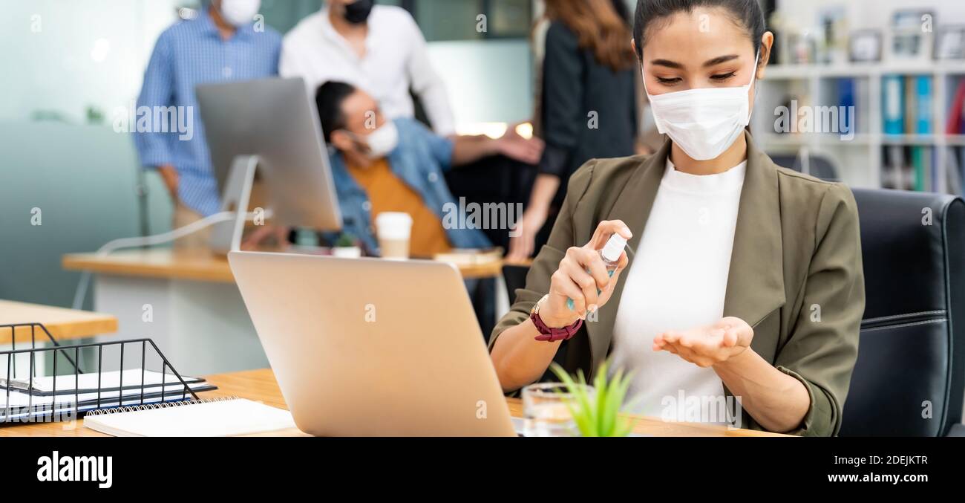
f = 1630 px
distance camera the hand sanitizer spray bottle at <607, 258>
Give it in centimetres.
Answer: The hand sanitizer spray bottle at <607, 258> sits about 194.7 centimetres away.
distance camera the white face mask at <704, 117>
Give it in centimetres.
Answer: The white face mask at <704, 117> sits about 228.0 centimetres away.
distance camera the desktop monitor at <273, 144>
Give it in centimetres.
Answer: The desktop monitor at <273, 144> sits about 402.0 centimetres away.
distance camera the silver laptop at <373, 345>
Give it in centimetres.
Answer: The silver laptop at <373, 345> sits about 179.4 centimetres away.
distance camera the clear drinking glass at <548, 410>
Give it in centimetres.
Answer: The clear drinking glass at <548, 410> sits about 179.5 centimetres away.
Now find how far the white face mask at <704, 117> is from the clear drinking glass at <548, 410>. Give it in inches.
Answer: About 25.6 inches, straight-line.
